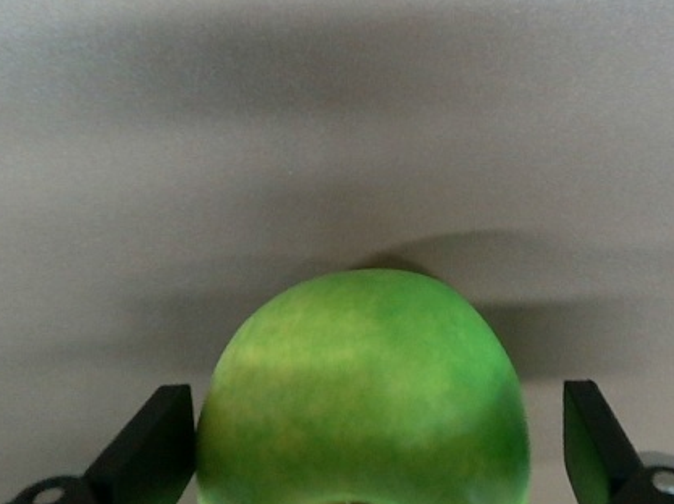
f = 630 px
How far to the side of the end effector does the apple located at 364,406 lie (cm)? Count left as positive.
+0.1
